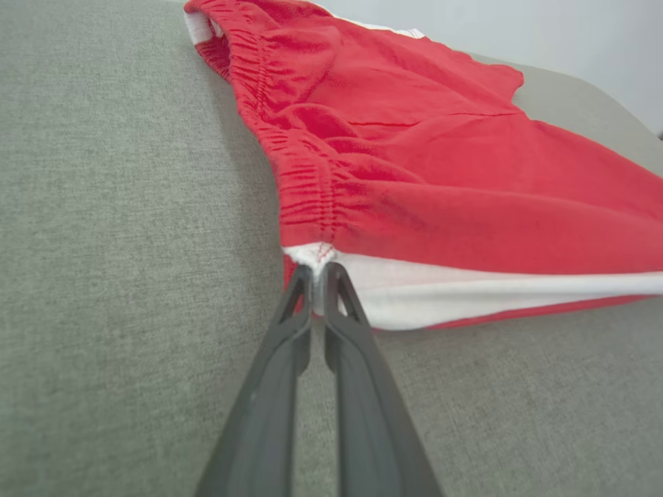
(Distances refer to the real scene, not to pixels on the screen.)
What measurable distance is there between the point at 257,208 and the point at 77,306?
0.236 ft

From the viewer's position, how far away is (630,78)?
2.647 ft

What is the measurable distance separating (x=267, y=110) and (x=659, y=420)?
0.25 metres

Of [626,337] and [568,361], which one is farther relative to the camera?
[626,337]

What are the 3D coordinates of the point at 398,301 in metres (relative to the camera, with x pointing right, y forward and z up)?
(0.024, 0.126, -0.019)

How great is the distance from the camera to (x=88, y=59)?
0.16m

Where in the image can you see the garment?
(423, 187)

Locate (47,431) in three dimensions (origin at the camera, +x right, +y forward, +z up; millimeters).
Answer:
(-76, 83, -49)

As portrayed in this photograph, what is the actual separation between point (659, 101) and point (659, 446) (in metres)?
1.22

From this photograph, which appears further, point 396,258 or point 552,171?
point 552,171

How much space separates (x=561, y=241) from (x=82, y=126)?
0.22 metres

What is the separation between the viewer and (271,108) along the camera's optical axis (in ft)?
0.50

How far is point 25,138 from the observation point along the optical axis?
0.12 m

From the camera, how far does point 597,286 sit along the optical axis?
16.3 centimetres

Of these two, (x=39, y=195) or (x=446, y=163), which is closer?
(x=39, y=195)

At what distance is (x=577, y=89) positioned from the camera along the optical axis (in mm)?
446

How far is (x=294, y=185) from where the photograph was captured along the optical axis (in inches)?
4.52

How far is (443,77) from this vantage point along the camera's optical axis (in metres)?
0.26
